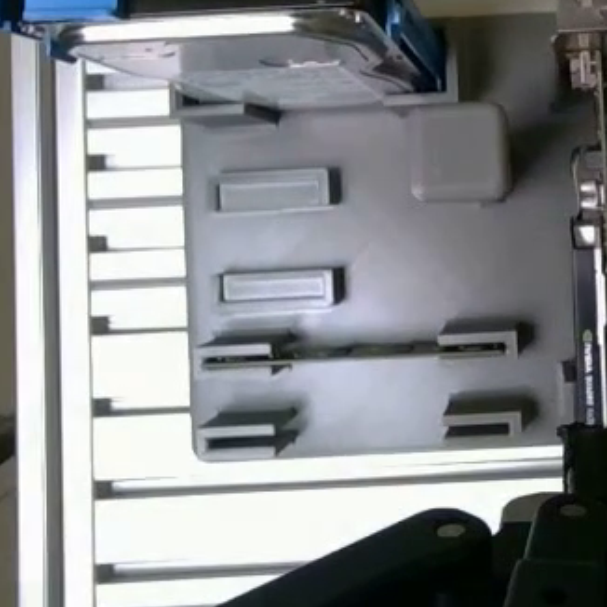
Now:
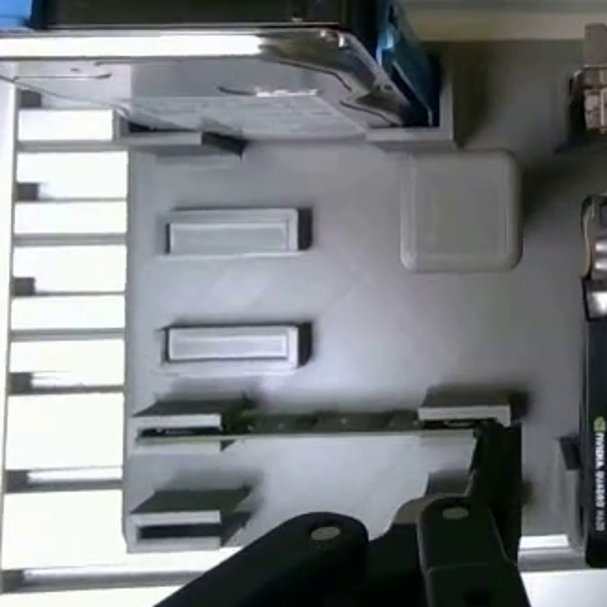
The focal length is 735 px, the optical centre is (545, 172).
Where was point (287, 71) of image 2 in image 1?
[315, 44]
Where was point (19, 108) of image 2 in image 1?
[86, 91]
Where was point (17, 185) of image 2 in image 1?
[88, 157]
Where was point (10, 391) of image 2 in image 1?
[92, 333]
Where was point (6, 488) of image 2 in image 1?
[94, 414]
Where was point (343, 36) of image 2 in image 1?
[358, 13]
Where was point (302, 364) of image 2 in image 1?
[337, 302]
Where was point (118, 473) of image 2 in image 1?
[186, 401]
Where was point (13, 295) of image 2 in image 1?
[90, 251]
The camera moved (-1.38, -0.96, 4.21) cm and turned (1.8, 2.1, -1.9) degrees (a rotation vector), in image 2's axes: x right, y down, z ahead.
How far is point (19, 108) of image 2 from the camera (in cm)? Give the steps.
Match in image 1: (86, 91)
Lens distortion: too large to triangulate
Depth by eye ≈ 31.3 cm
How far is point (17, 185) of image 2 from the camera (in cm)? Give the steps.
Match in image 1: (88, 157)
Lens distortion: too large to triangulate
Depth by eye ≈ 31.1 cm
